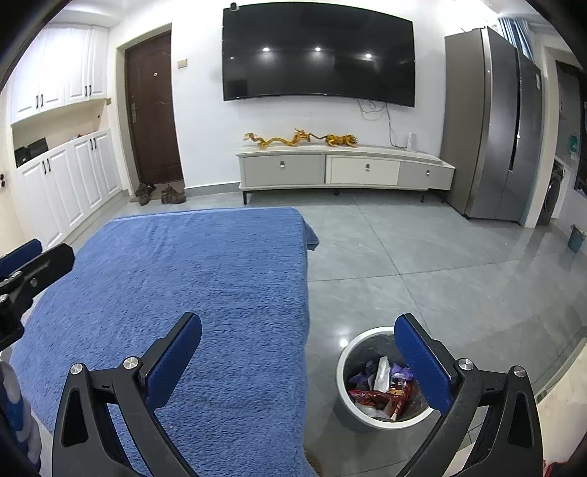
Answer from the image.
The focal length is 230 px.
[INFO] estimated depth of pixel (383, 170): 5.2 feet
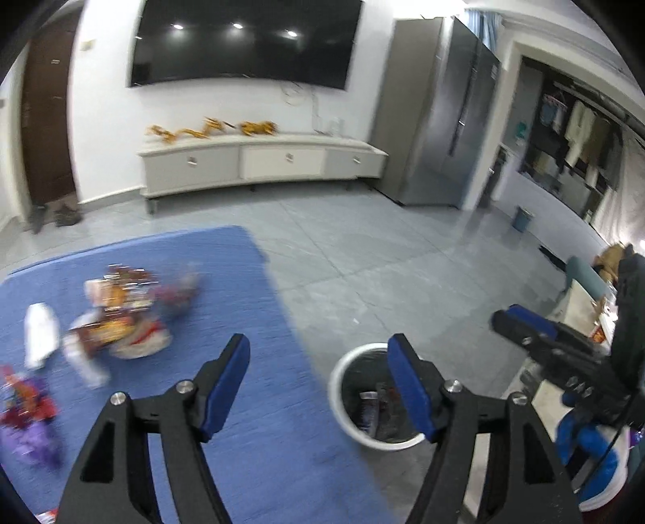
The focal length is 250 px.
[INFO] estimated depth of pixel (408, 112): 5.1 feet
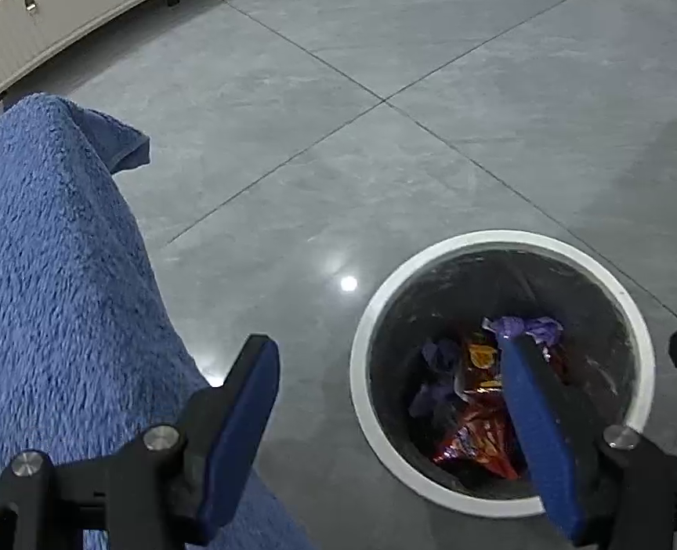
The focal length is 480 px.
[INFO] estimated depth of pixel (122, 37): 4.4 feet
